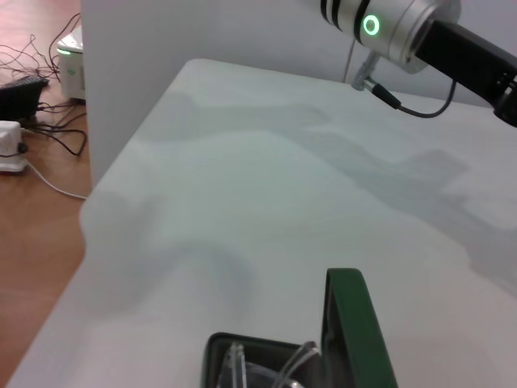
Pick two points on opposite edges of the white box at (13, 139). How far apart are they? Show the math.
Physical size ≈ 15.2 cm
Endpoints: (13, 121), (13, 172)
Apparent size = 172 − 121 = 51 px
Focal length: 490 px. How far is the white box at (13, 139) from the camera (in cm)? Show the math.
Depth = focal length × physical size / apparent size = 490 × 15.2 / 51 = 146.0 cm
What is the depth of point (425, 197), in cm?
46.6
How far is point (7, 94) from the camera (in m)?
1.645
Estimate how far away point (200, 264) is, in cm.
34.7
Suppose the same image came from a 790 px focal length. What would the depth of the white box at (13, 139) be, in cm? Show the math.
Depth = focal length × physical size / apparent size = 790 × 15.2 / 51 = 235.5 cm
